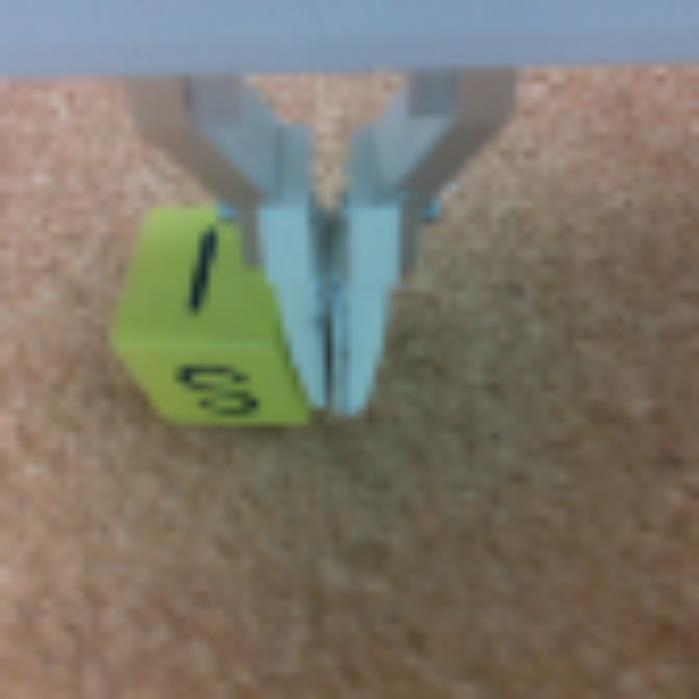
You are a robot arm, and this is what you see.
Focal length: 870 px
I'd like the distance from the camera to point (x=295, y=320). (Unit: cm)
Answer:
22.6
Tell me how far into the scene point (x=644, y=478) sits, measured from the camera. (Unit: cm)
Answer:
18.9
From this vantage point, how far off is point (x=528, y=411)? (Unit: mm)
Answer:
197
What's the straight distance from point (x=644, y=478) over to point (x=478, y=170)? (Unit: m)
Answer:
0.091
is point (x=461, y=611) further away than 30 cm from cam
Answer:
Nope.
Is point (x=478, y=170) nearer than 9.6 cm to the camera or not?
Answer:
Nope.
